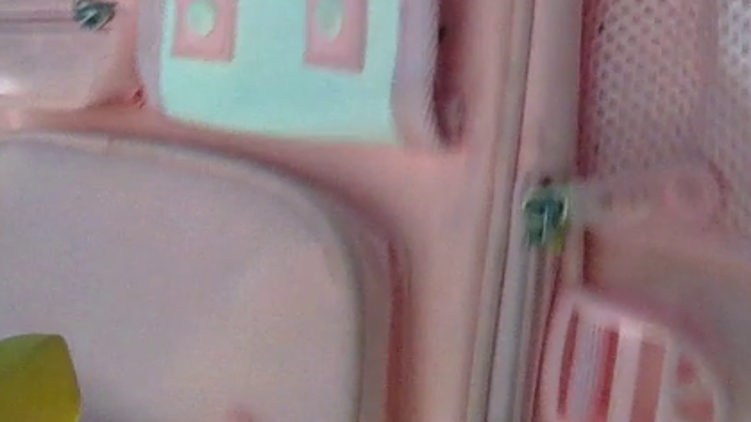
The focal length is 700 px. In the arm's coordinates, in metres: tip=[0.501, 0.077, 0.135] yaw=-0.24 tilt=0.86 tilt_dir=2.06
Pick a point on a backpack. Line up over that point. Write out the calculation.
Backpack: pixel (430, 29)
Where the gripper would land: (614, 308)
Gap right in the picture ≈ -0.032 m
Gap up in the picture ≈ 0.061 m
Picture right, in the arm's axes = (cos(yaw), sin(yaw)) = (cos(-0.24), sin(-0.24)) = (0.971, -0.238)
Picture up, in the arm's axes = (-sin(yaw), cos(yaw)) = (0.238, 0.971)
Move = gap right × picture right + gap up × picture up = -0.032 × (0.971, -0.238) + 0.061 × (0.238, 0.971) = (-0.017, 0.067) m
Target = tip + move = (0.501, 0.077) + (-0.017, 0.067) = (0.484, 0.144) m
Length of the move = √((-0.017)² + 0.067²) = 0.069 m
Lined up before moving (within 0.02 m)? 0.069 ≥ 0.02, so no
